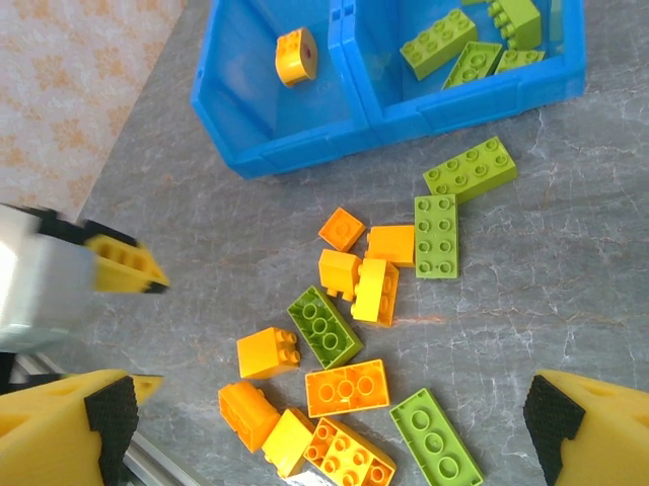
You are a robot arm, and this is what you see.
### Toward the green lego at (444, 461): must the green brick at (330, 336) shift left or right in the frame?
right

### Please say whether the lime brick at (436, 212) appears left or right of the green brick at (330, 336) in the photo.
right

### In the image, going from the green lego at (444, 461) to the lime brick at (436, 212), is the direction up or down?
up

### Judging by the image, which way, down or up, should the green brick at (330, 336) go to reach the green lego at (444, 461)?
down

